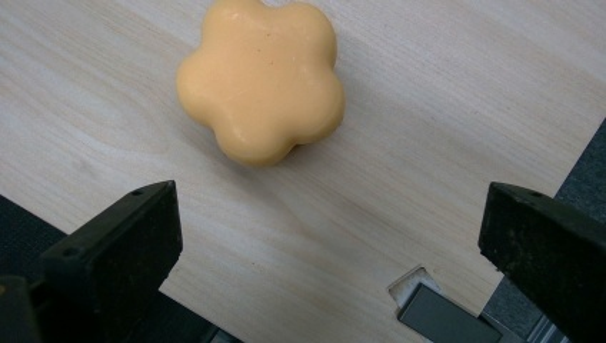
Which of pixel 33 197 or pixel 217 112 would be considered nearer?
pixel 217 112

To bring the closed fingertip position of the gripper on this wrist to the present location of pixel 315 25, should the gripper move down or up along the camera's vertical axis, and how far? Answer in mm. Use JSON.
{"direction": "up", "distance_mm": 58}

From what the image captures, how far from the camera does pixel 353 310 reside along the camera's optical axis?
0.148 m

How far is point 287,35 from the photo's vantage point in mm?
109

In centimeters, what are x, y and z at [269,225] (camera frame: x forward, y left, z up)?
(14.8, 1.6, -2.6)

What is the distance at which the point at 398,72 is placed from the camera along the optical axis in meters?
0.143

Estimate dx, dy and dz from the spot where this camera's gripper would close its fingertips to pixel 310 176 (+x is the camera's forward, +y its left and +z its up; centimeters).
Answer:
(3.4, 0.5, 0.4)

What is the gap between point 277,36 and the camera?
0.109 metres

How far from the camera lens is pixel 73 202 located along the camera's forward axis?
150 millimetres

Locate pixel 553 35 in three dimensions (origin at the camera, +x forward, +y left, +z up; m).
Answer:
(0.141, -0.115, 0.062)

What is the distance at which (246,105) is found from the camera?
0.110 m

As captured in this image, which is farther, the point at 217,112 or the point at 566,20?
the point at 566,20

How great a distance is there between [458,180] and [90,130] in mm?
176

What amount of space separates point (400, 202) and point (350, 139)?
0.038 m

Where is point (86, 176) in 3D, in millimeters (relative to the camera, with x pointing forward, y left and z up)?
(149, 105, -3)

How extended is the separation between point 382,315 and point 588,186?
2.344 ft

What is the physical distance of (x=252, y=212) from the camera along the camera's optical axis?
14.8 centimetres

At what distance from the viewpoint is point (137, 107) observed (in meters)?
0.148

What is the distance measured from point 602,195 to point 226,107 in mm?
811

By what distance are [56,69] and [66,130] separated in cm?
3.0

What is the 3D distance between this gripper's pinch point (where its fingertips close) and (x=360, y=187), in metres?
0.038

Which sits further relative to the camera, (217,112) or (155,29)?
(155,29)

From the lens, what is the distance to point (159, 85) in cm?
14.7

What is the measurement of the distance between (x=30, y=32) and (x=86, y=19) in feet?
0.091

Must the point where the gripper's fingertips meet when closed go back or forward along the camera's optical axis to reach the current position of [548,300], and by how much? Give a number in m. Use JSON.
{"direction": "back", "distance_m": 0.044}
